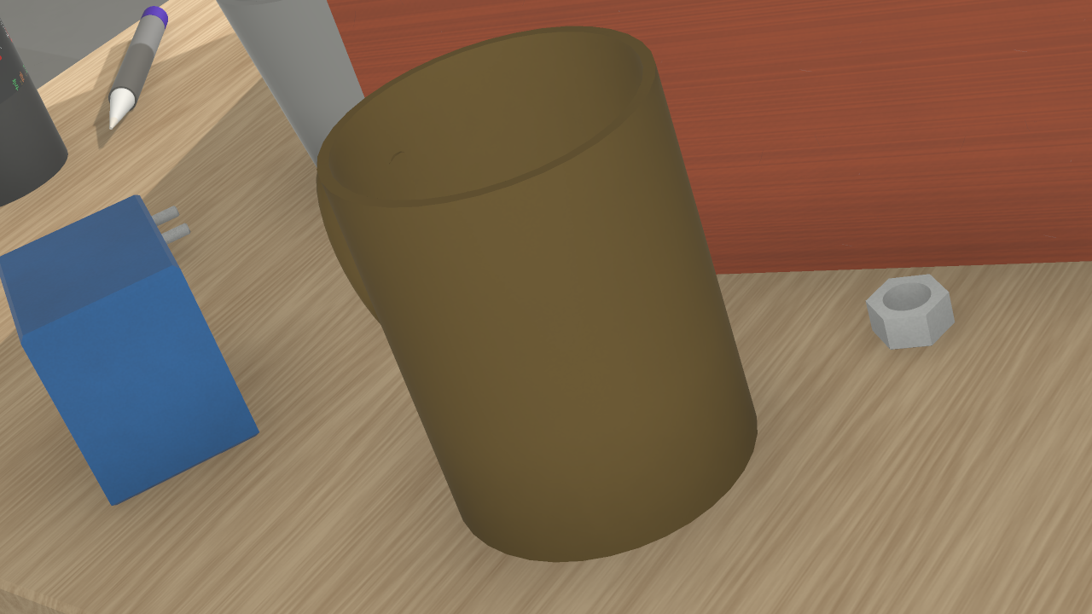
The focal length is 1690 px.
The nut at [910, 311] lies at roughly 0.445 meters from the camera.
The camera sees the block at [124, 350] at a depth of 0.479 meters.
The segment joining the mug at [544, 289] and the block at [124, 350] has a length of 0.159 meters.
